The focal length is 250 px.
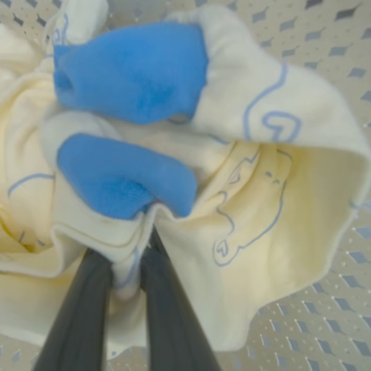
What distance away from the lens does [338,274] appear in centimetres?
24.8

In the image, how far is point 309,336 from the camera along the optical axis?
10.08 inches

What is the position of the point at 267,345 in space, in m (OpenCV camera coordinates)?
(0.072, 0.143, 0.247)

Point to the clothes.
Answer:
(261, 170)

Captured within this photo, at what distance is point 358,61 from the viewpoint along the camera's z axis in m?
0.210

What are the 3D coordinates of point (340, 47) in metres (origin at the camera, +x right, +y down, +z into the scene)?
(0.110, -0.100, 0.202)

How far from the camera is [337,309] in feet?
0.841

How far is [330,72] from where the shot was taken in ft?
0.671

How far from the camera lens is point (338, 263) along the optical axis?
0.245 m

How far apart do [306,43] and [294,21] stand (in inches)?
0.72

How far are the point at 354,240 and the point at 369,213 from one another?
0.025 m

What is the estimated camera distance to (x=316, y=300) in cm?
24.8

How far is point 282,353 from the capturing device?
0.834ft
